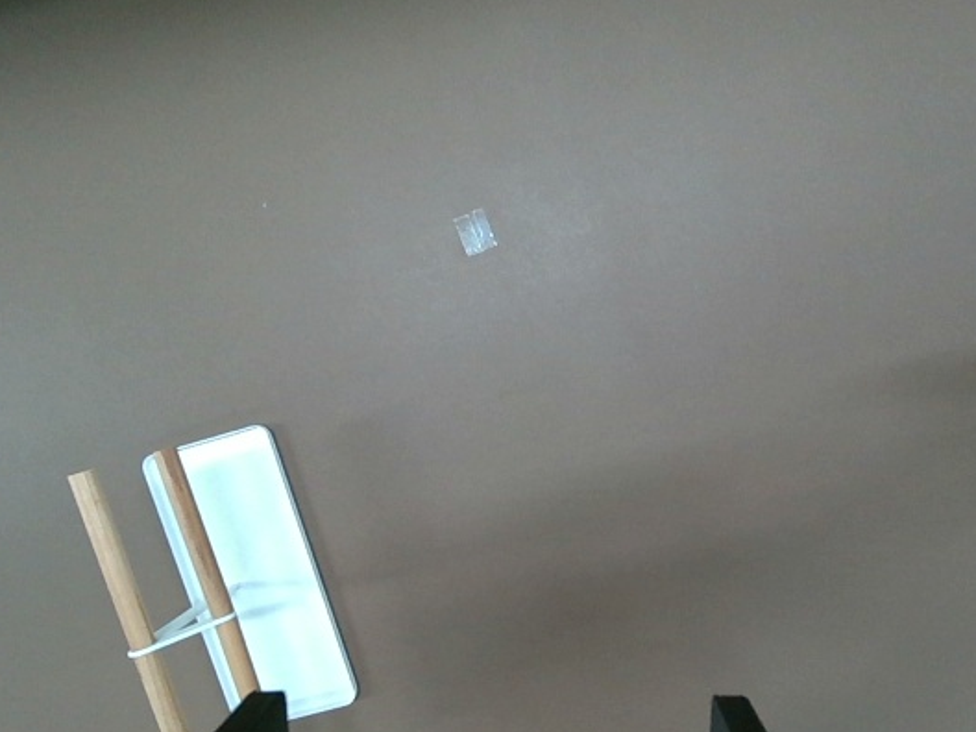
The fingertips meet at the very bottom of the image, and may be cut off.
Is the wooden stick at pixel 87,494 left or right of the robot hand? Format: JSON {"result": "left"}
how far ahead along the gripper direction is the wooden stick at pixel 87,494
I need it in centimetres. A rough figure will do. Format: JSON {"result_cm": 23}
